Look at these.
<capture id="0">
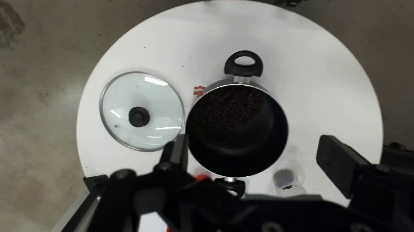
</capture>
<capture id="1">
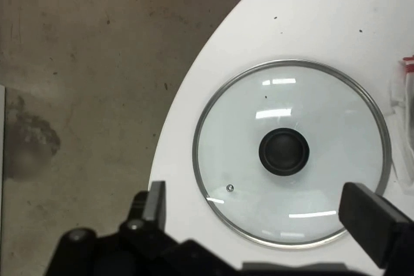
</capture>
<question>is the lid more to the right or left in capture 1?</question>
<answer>Right</answer>
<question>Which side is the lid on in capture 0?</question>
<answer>Left</answer>
